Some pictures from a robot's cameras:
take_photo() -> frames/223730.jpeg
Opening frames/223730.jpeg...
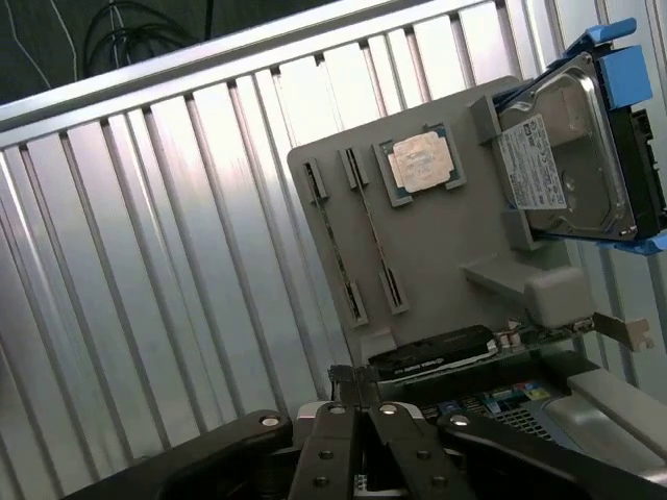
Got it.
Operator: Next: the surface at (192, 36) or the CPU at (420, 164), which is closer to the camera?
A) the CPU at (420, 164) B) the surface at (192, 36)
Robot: A) the CPU at (420, 164)
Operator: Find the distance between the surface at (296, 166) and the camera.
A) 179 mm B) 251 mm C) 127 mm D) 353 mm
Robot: D) 353 mm
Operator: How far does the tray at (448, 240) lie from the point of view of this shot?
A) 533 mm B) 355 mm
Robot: B) 355 mm
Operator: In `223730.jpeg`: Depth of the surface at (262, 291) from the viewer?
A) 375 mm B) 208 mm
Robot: A) 375 mm
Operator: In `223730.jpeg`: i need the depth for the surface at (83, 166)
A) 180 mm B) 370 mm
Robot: B) 370 mm
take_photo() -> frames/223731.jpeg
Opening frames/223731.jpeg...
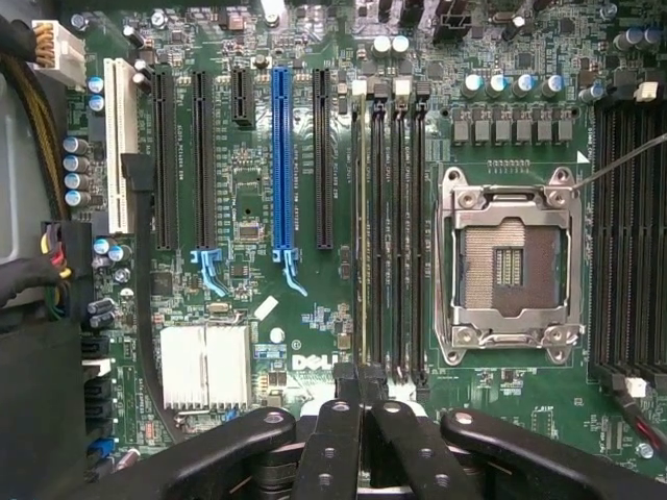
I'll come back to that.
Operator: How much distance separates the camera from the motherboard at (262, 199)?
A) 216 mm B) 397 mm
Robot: A) 216 mm
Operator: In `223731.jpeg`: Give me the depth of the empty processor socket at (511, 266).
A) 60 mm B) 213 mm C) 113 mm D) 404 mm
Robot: B) 213 mm
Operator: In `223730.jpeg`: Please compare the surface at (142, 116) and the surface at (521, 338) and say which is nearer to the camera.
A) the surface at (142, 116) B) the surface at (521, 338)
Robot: B) the surface at (521, 338)
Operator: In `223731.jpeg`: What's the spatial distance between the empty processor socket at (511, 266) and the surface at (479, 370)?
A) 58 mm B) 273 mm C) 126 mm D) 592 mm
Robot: A) 58 mm
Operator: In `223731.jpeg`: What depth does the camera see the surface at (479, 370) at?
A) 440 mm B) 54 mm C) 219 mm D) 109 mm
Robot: C) 219 mm
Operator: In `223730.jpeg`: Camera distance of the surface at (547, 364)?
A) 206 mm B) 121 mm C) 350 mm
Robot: C) 350 mm
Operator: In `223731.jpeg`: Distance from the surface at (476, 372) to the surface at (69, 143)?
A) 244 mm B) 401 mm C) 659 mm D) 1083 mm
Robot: A) 244 mm
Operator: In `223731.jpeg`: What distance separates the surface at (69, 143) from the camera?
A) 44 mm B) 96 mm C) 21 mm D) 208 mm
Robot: D) 208 mm
